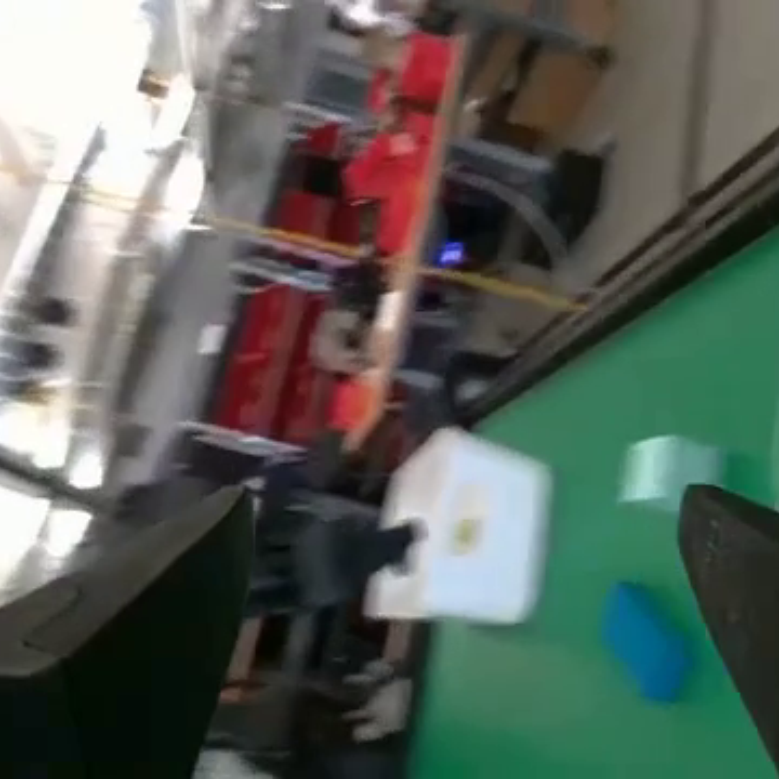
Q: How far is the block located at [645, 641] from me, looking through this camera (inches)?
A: 12.8 in.
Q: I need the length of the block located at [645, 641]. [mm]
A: 57 mm.
